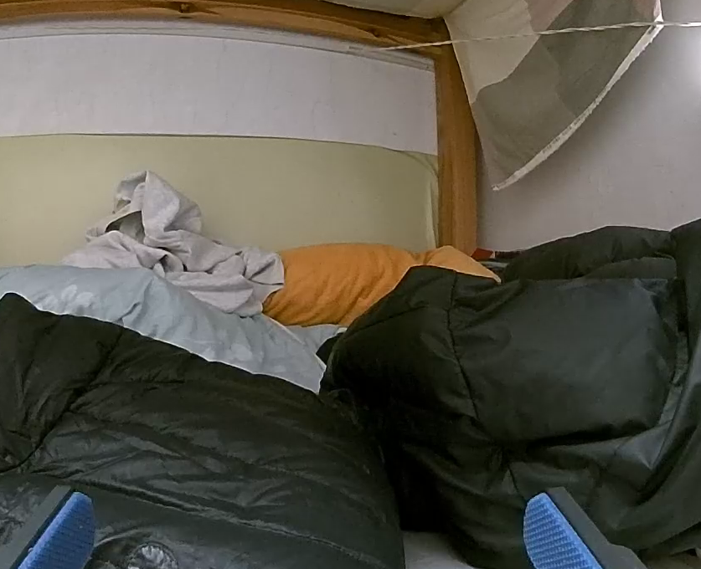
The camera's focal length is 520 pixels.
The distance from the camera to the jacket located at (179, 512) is 187 millimetres.
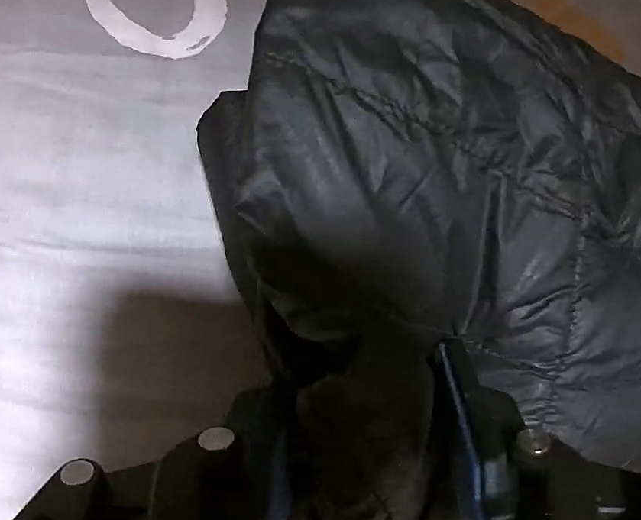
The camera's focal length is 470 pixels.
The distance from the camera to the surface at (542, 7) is 320 millimetres.
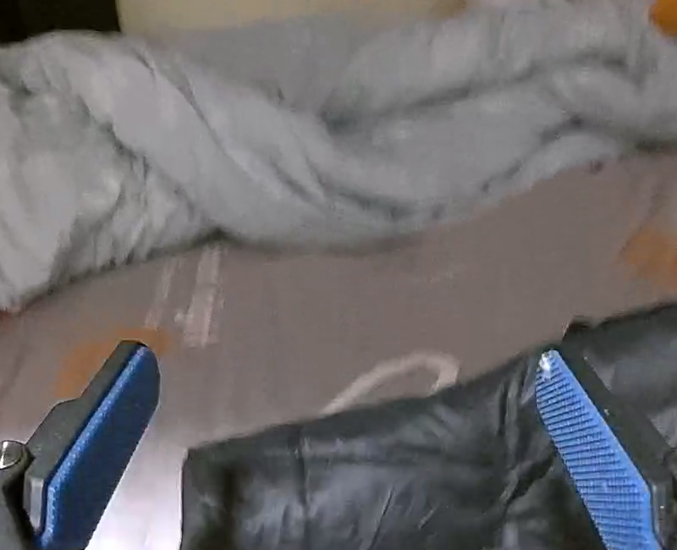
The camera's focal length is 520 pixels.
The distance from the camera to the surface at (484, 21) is 633 millimetres.
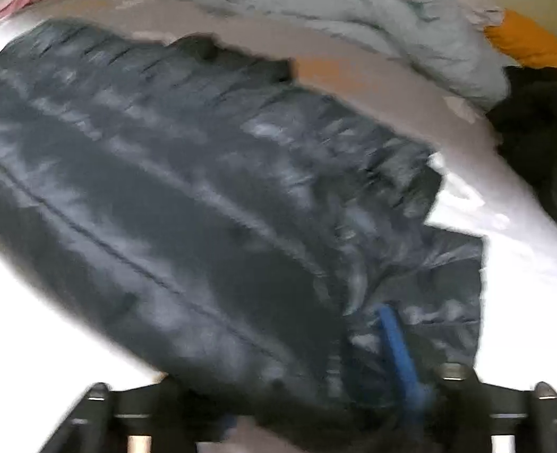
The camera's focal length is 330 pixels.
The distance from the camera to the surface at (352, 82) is 503 millimetres.
